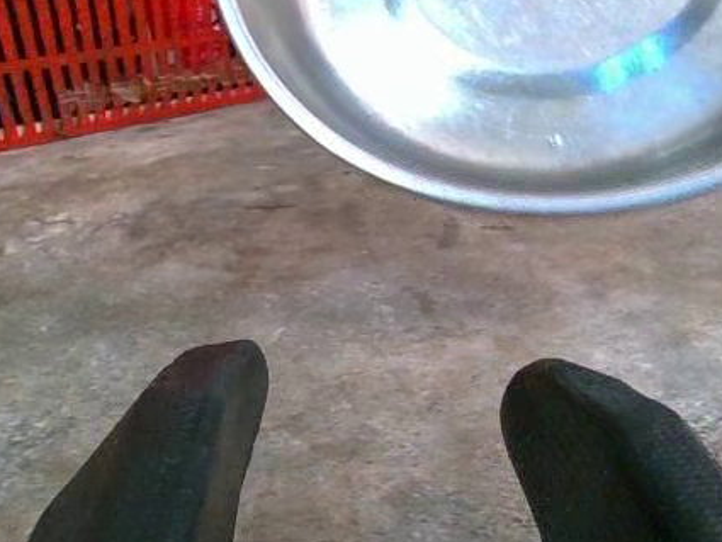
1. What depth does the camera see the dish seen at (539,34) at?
16.5 cm
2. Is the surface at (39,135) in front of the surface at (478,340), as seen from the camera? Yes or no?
No
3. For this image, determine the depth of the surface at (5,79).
35.0 cm
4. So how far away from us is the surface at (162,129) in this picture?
37.9 cm
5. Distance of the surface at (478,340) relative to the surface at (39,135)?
29.6 cm
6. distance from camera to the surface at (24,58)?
34.7 cm
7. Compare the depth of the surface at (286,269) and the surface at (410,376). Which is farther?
The surface at (286,269)
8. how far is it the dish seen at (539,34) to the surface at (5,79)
29.2 cm
